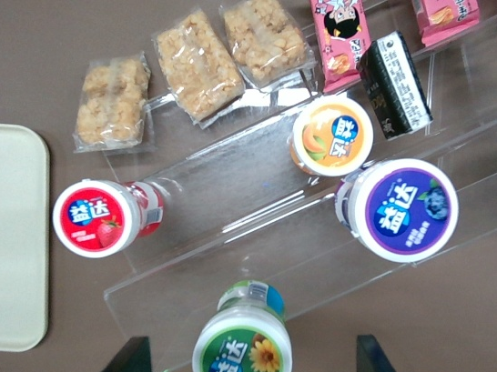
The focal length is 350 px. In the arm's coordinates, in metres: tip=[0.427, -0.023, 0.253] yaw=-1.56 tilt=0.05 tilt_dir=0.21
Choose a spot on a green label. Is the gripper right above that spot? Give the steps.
Green label: at (243, 357)
Spot straight below the gripper: (262, 310)
Error right in the image ≈ -0.010 m
Error up in the image ≈ -0.024 m
Image right, in the arm's axes = (cos(yaw), sin(yaw)) = (cos(-1.56), sin(-1.56)) = (0.011, -1.000)
Image up, in the arm's axes = (-sin(yaw), cos(yaw)) = (1.000, 0.011)
Move = error right · image right + error up · image up = -0.010 · (0.011, -1.000) + (-0.024) · (1.000, 0.011) = (-0.024, 0.010) m
Target = tip + move = (0.427, -0.023) + (-0.024, 0.010) = (0.403, -0.013) m
Distance to move = √((-0.024)² + 0.010²) = 0.026 m
Lined up (within 0.02 m)? 0.026 ≥ 0.02, so no
